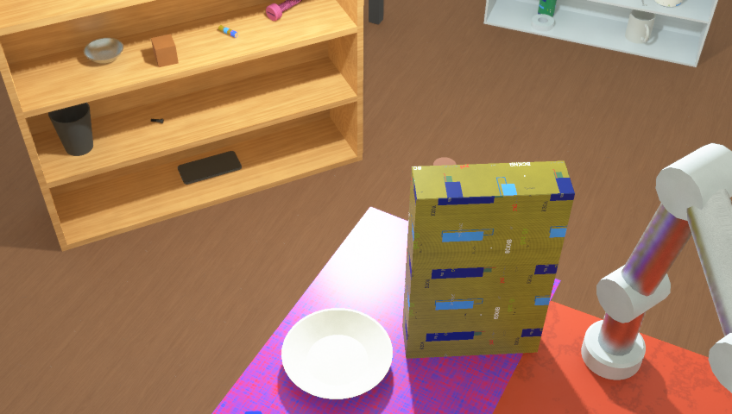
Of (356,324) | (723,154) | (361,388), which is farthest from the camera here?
(356,324)

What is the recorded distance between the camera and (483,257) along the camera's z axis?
110.2cm

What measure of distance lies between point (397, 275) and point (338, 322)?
130 mm

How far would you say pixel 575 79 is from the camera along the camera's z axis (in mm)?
2700

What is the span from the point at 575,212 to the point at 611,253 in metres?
0.153

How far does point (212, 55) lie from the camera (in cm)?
205.0

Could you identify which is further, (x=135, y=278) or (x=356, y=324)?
(x=135, y=278)

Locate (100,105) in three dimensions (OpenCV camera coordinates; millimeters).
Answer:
(-642, -245, 2196)

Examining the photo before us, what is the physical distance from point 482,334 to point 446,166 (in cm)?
27.0

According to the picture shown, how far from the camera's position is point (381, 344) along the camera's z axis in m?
1.238

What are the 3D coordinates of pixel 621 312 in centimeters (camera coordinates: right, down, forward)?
(31.7, 13.1, 112.9)

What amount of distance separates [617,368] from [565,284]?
3.125ft

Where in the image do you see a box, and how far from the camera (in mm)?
(482,256), 1100 mm

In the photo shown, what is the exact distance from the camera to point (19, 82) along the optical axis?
1.975m

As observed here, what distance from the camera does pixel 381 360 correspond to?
1220 millimetres

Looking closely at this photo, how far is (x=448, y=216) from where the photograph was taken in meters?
1.046

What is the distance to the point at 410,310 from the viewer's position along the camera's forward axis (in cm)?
116.6

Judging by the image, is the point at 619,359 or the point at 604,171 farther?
the point at 604,171
